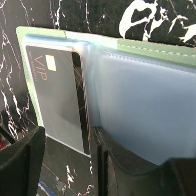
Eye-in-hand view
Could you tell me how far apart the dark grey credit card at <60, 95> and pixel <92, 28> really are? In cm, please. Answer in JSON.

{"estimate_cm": 5.5}

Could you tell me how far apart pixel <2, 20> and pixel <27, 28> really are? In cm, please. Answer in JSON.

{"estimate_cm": 4.3}

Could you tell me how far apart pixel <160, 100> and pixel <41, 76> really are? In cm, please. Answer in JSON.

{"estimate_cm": 9.4}

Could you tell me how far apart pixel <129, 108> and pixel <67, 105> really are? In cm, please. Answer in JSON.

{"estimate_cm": 5.5}

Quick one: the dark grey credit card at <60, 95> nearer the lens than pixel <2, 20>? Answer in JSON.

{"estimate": true}

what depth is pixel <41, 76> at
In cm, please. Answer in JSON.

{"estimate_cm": 15.4}

